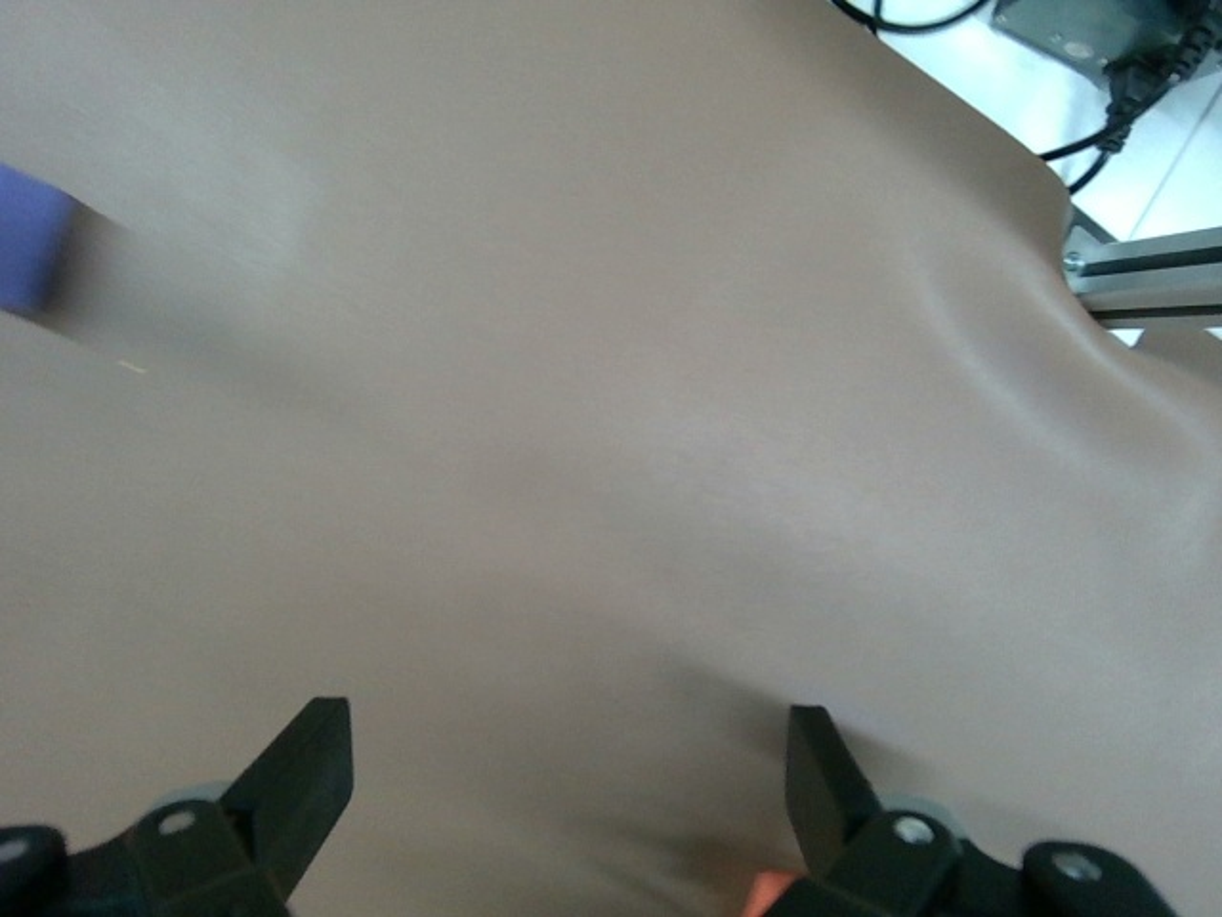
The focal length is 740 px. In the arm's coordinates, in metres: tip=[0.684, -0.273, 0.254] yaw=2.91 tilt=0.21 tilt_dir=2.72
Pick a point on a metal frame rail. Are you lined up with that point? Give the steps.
Metal frame rail: at (1146, 279)
Where the gripper would land: (506, 523)
Offset right in the image ≈ 0.350 m
Offset up in the image ≈ 0.129 m
Image right, in the arm's axes = (cos(yaw), sin(yaw)) = (cos(2.91), sin(2.91)) = (-0.973, 0.230)
Image up, in the arm's axes = (-sin(yaw), cos(yaw)) = (-0.230, -0.973)
Move = offset right × image right + offset up × image up = 0.350 × (-0.973, 0.230) + 0.129 × (-0.230, -0.973) = (-0.370, -0.045) m
New position = tip + move = (0.684, -0.273) + (-0.370, -0.045) = (0.314, -0.318) m
Distance to move = √((-0.370)² + (-0.045)²) = 0.373 m
Lined up (within 0.02 m)? 0.373 ≥ 0.02, so no
